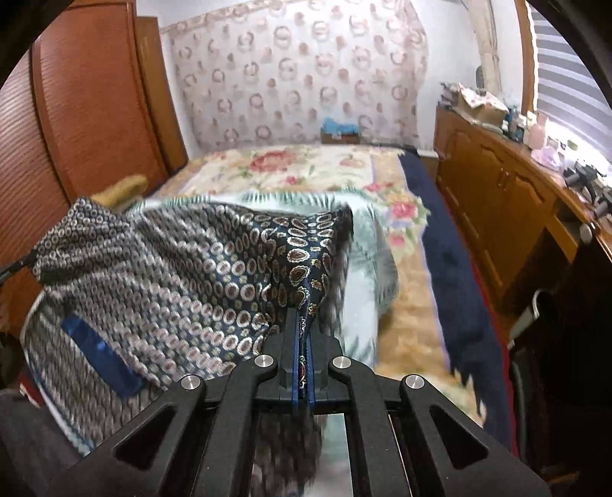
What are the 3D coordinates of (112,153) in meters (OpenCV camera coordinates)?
(-1.001, -0.532, 0.874)

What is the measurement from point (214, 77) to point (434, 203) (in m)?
2.13

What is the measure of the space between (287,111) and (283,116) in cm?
5.8

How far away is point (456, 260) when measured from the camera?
0.58 meters

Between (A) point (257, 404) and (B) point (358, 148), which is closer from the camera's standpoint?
(A) point (257, 404)

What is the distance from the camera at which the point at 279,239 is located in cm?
14.7

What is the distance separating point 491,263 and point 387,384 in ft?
4.59

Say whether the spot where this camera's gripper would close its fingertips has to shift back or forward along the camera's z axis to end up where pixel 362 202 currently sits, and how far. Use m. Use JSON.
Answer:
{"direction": "forward", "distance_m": 0.227}

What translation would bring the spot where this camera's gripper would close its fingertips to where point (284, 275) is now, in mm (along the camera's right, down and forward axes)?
(-10, -24, 4)

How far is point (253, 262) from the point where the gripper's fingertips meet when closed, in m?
0.05

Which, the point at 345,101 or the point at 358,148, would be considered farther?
the point at 345,101

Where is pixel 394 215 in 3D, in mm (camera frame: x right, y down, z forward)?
(332, -134, 777)

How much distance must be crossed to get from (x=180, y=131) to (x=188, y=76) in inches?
24.21

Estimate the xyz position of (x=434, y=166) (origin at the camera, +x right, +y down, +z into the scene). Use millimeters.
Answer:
(1201, -773, 1763)

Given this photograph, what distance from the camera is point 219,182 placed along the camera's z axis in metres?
1.16

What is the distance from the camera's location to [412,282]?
55.2cm

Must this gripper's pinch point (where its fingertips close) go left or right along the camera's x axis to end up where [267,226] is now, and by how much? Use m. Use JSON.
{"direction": "left", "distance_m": 0.024}

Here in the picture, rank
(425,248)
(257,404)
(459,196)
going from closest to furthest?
(257,404), (425,248), (459,196)

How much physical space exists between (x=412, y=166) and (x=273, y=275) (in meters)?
1.23

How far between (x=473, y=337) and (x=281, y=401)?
0.54 meters

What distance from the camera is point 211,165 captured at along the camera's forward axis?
1.32m

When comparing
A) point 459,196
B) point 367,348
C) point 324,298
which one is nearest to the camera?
point 324,298

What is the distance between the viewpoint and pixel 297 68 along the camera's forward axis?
155.1 centimetres

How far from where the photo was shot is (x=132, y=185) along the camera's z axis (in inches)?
18.08

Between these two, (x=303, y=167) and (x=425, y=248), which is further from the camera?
(x=303, y=167)

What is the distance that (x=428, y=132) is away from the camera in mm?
1718

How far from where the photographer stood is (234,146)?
7.000ft
